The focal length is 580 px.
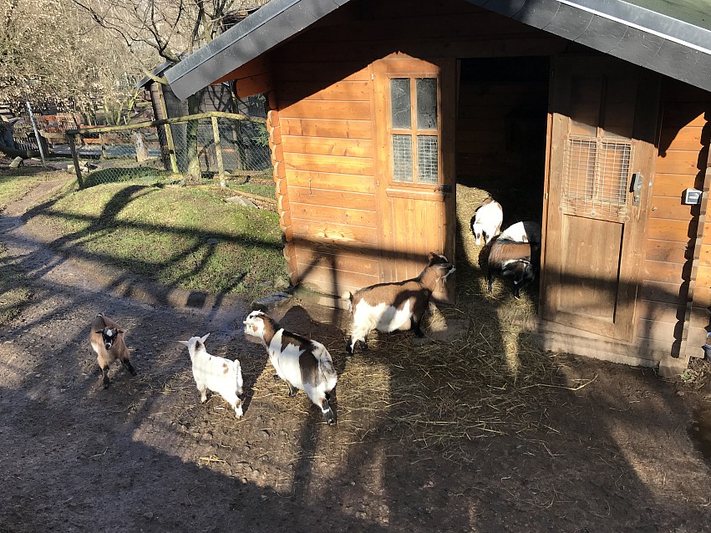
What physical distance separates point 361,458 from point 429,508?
29.3 inches

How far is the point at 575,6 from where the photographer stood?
3918mm

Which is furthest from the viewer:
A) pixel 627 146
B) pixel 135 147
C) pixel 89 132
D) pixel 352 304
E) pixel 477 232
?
pixel 135 147

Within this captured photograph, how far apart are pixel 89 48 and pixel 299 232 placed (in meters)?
19.4

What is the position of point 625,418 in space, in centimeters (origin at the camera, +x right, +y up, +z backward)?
(231, -130, -496)

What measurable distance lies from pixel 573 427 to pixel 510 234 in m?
2.91

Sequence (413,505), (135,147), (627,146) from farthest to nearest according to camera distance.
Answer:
(135,147) → (627,146) → (413,505)

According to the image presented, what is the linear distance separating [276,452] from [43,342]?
3869mm

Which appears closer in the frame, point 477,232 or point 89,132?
point 477,232

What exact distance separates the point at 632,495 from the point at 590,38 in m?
3.23

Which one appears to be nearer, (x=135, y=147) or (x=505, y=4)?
(x=505, y=4)

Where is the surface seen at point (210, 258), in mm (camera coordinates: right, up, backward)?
(-2355, 129, -9341)

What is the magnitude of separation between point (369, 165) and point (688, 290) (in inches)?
130

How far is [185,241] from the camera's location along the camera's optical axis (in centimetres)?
1004

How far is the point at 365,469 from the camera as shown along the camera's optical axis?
452 cm

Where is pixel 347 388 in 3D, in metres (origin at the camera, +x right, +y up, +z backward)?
(-0.07, -1.17, -5.55)

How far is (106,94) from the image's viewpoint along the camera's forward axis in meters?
23.3

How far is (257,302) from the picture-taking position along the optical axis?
24.0ft

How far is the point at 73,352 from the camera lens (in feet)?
22.0

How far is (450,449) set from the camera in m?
4.69

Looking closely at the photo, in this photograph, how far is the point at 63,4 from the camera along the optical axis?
66.2ft

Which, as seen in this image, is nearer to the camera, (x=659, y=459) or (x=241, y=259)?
(x=659, y=459)

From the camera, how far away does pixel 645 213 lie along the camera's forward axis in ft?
16.5
